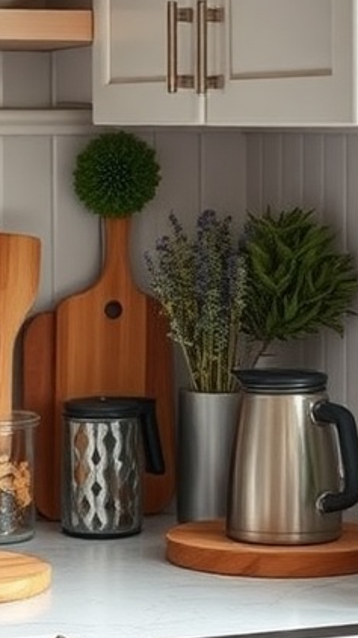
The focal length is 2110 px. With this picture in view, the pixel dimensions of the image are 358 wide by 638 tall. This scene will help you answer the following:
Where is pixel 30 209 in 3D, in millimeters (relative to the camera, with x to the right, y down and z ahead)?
(-224, -166, 3193)

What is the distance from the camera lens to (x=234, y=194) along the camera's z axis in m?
3.32

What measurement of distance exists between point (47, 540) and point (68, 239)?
47 centimetres

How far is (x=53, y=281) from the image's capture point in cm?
320

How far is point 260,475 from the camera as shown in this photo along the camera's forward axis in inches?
109

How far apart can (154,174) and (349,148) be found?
348 millimetres

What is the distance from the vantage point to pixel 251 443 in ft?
9.10

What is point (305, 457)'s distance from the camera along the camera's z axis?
2762mm

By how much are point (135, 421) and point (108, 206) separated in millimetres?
344

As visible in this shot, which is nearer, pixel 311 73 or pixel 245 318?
pixel 311 73

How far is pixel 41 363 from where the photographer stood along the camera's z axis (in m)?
3.17

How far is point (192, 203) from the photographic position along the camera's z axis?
10.8 feet

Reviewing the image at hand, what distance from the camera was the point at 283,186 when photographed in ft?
10.5

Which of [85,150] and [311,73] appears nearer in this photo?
[311,73]

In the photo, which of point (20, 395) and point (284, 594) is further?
point (20, 395)

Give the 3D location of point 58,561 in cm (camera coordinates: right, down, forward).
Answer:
(-16, 33, 287)

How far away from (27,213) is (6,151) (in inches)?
3.9

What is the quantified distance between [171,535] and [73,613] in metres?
0.33

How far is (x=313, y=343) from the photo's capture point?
10.2 ft

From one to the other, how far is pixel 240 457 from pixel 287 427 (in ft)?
0.27

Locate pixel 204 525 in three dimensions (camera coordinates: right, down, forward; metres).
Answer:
(0.04, 0.28, 2.92)
